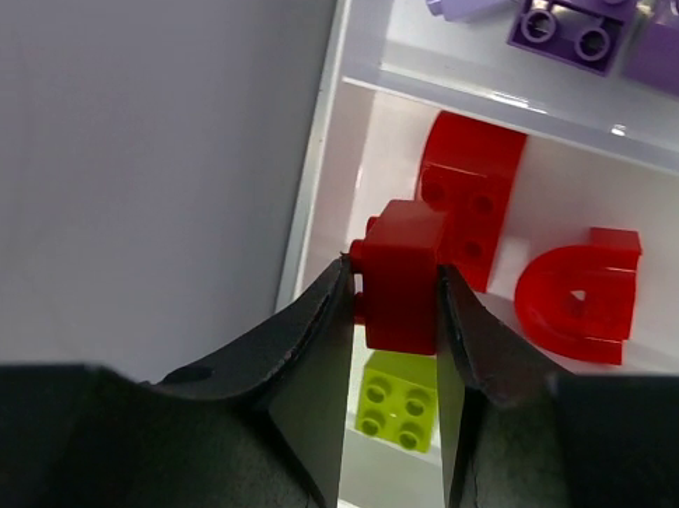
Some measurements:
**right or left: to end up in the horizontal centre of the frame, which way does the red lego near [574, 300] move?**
left

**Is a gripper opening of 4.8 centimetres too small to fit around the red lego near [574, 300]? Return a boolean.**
false

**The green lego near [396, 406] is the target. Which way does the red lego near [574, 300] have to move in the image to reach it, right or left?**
left

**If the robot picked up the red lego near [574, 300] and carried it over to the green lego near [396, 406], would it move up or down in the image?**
down

